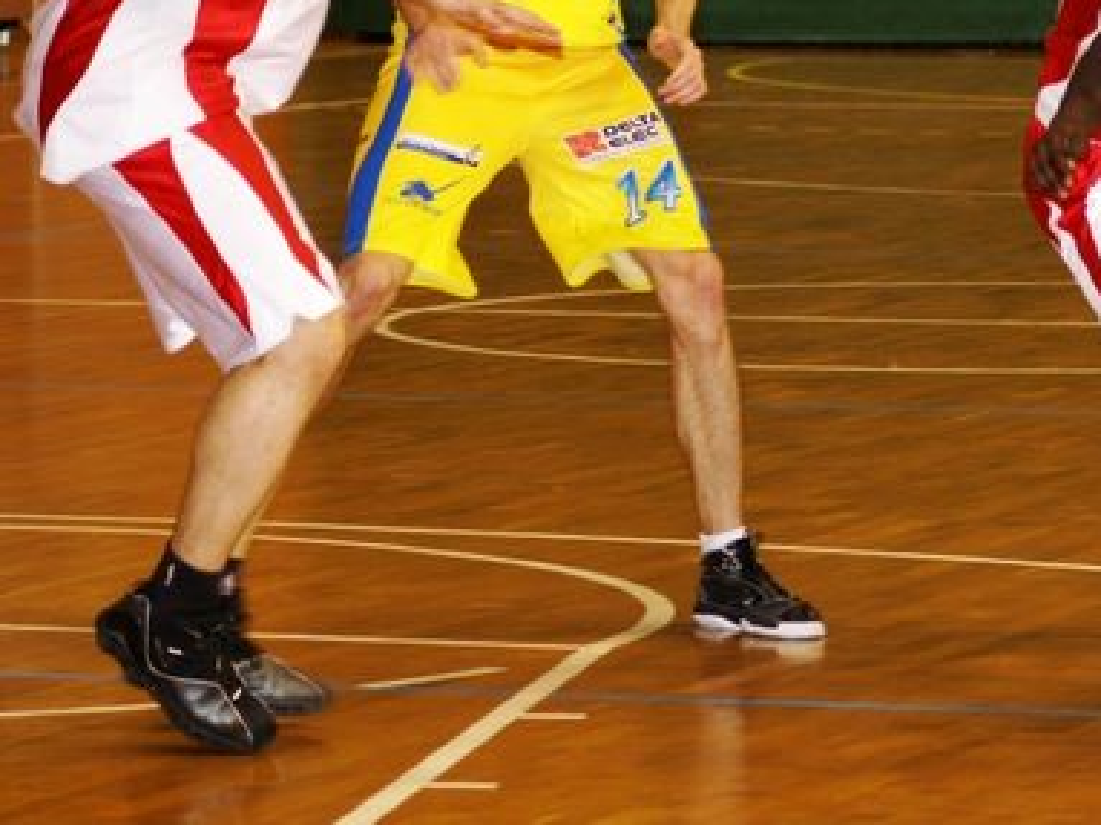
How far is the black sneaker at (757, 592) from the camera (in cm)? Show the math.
Edges: (692, 619), (823, 620)
Real span across the view ~ 23.2 cm
Span in the image = sqrt((823 - 692)**2 + (620 - 619)**2) = 131 px
Focal length ~ 8410 px
Depth = focal length * real span / span in the image = 8410 * 23.2 / 131 = 1489.4 cm
